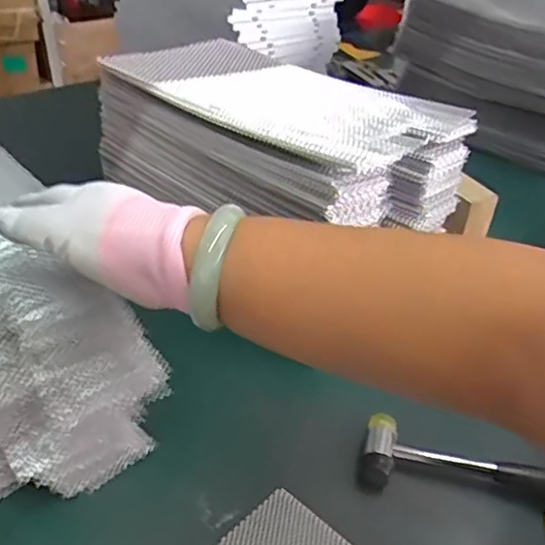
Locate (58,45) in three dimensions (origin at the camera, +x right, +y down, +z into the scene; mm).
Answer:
(-731, -777, 2255)

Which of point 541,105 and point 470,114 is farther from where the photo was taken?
point 541,105

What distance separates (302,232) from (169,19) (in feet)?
2.938

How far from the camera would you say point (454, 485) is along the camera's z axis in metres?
0.465

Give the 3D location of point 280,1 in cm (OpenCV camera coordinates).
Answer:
(1.3, -38.5, 90.7)

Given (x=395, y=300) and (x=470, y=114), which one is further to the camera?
(x=470, y=114)

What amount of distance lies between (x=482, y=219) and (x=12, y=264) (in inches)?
20.78

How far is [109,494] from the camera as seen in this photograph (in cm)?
45.2

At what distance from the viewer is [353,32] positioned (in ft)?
5.537

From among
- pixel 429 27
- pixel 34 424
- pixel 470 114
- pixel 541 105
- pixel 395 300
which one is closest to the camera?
pixel 395 300

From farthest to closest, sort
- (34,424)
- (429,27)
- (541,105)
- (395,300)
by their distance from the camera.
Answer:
(429,27), (541,105), (34,424), (395,300)

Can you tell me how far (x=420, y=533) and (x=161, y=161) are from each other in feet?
1.395

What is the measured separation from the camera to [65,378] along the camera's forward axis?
1.300 feet

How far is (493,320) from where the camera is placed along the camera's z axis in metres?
0.297

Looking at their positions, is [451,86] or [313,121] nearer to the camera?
[313,121]

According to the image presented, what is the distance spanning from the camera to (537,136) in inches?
36.02

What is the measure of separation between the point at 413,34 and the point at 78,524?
87.5cm

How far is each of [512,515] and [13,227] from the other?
1.313 feet

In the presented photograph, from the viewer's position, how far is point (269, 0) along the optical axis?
901mm

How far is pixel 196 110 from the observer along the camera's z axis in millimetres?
567

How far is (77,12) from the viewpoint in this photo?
268.7cm

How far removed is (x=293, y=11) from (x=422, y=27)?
0.702 ft

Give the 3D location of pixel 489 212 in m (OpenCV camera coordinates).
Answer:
(0.262, -0.072, 0.728)
